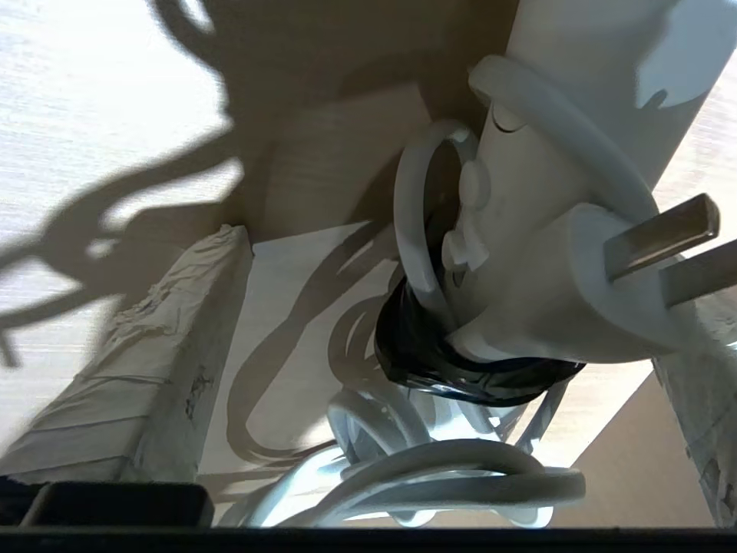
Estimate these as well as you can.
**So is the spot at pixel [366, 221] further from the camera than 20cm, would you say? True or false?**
False

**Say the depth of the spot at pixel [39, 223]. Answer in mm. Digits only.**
131

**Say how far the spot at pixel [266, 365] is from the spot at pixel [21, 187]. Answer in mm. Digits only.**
91

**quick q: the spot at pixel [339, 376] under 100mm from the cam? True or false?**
False

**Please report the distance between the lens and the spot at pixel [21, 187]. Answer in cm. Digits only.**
12.4

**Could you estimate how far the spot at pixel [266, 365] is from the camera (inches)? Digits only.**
7.0

